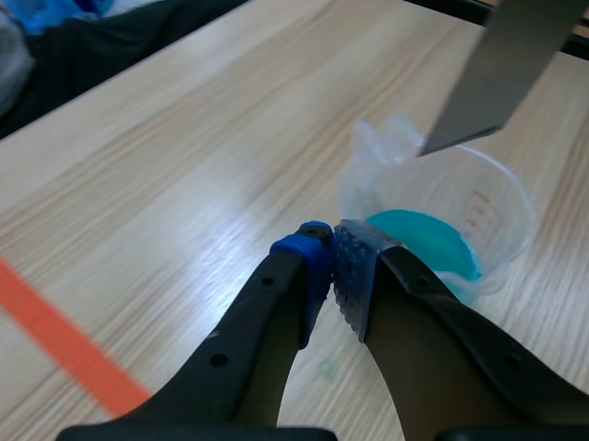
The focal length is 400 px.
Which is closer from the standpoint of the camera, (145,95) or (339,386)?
(339,386)

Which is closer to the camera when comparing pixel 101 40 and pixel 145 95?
pixel 145 95

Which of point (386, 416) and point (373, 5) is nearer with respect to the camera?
point (386, 416)

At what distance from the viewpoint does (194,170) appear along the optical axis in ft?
1.072

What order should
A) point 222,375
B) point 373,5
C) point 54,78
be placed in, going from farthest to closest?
point 54,78 → point 373,5 → point 222,375

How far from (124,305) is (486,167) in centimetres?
22.9

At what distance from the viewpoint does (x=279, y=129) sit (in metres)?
0.359

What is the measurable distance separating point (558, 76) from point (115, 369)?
49.3 cm

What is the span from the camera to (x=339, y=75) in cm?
41.3

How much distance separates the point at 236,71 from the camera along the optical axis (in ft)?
1.359

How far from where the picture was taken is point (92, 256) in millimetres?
276

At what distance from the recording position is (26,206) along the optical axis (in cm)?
30.1

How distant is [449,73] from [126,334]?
0.390m

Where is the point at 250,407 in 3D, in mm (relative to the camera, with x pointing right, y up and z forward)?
(-7, -28, 61)

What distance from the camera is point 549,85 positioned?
16.21 inches

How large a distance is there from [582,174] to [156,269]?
349 mm

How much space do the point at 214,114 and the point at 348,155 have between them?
5.10 inches

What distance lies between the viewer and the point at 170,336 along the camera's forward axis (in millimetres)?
243

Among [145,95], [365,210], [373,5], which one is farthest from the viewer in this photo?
[373,5]

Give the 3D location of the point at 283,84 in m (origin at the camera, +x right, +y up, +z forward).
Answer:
(-0.011, 0.136, 0.401)

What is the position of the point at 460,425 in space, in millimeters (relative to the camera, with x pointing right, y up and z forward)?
(28, -34, 66)

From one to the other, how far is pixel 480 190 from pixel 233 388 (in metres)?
0.202

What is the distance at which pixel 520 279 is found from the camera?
0.270 m
